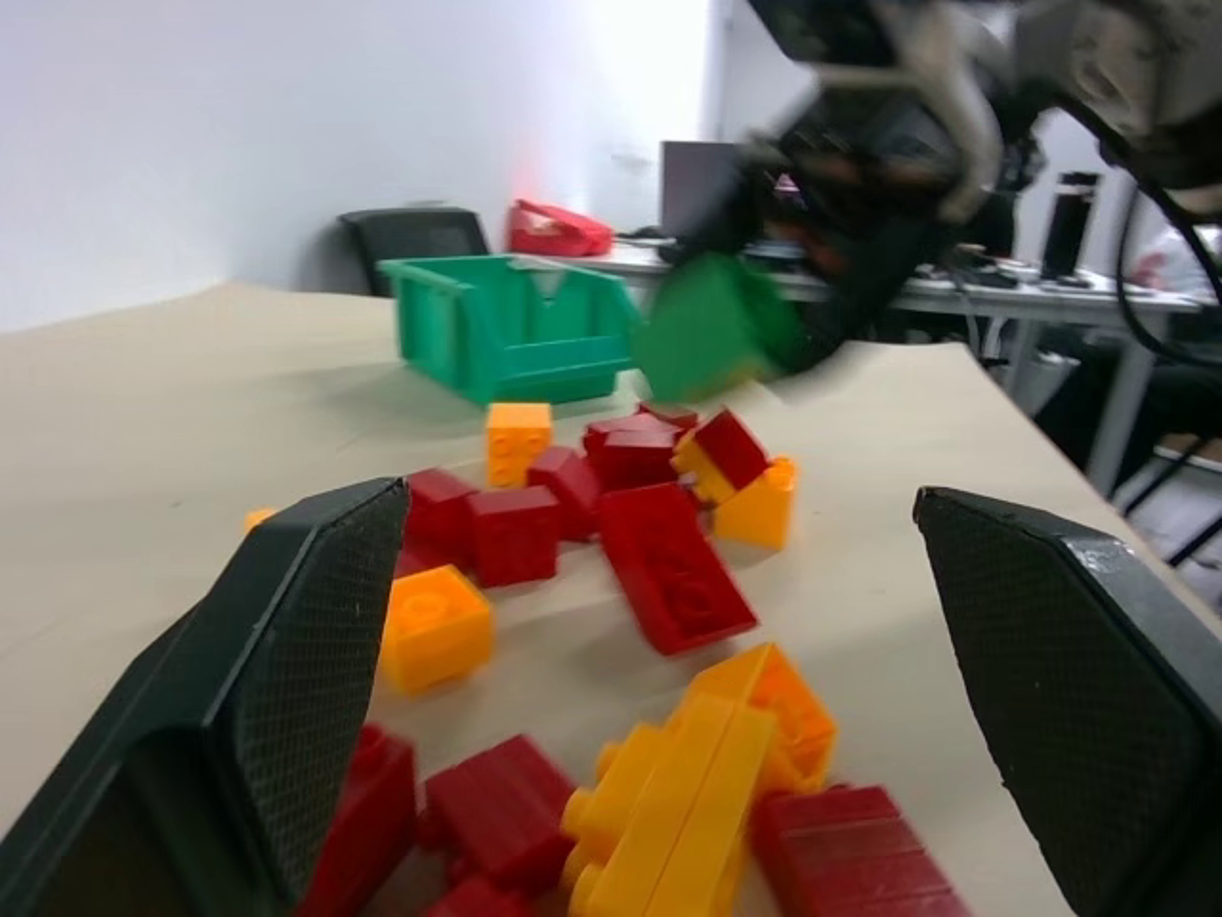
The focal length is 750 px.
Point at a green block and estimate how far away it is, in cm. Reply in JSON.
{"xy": [718, 329], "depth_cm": 23.5}
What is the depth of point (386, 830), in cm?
16.1
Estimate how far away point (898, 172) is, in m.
0.22
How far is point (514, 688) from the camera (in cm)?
23.2
